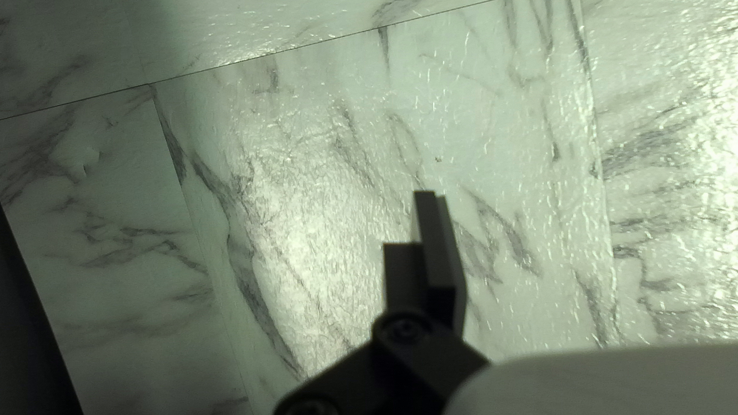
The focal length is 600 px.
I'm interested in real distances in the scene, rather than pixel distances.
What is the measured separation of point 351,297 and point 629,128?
0.775ft

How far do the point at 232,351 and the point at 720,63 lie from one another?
417mm

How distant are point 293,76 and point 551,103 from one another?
180 mm

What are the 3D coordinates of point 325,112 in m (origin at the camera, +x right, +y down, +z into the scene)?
(-0.032, -0.068, 0.432)

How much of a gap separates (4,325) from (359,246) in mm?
311

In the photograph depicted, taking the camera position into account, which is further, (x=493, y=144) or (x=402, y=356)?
(x=493, y=144)

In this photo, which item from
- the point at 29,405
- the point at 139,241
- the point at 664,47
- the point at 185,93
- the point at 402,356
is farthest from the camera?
the point at 29,405

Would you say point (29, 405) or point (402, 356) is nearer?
point (402, 356)

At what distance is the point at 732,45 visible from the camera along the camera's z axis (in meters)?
0.389

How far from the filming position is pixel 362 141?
17.12 inches

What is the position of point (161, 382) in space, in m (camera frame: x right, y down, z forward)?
(-0.180, 0.152, 0.514)

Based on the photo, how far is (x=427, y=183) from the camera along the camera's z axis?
43.8 cm

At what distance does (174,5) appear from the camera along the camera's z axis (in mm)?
423

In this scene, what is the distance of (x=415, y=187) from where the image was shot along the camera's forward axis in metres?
0.440

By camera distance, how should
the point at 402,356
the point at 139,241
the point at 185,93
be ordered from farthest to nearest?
the point at 139,241 → the point at 185,93 → the point at 402,356

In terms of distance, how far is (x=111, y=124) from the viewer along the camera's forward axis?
453mm

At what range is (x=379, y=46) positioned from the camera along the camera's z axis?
0.415m

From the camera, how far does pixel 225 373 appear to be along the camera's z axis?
0.504m

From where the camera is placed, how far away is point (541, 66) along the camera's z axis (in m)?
0.406

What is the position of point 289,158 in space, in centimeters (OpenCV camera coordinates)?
(-5.9, -3.7, 44.5)

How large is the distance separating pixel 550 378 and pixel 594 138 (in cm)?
37.3

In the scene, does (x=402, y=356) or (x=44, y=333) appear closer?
(x=402, y=356)

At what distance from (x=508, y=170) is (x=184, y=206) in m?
0.247
